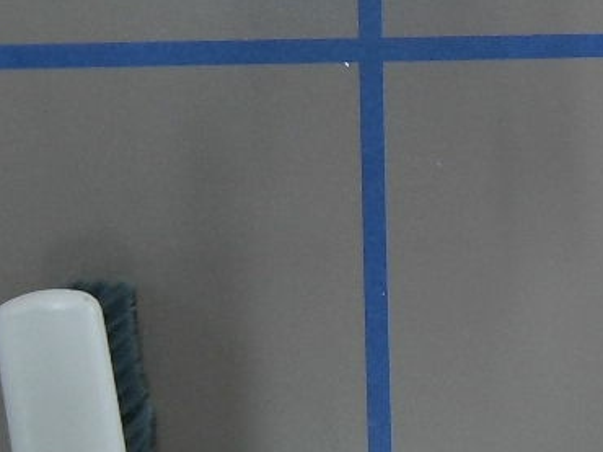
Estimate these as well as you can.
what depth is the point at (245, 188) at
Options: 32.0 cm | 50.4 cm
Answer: 32.0 cm
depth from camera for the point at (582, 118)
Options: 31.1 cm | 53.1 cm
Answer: 31.1 cm
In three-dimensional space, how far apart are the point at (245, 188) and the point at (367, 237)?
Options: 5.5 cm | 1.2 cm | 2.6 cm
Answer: 5.5 cm
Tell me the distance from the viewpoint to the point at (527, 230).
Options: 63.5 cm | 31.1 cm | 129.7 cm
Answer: 31.1 cm
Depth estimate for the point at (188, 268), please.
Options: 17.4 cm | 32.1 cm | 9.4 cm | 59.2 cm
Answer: 32.1 cm
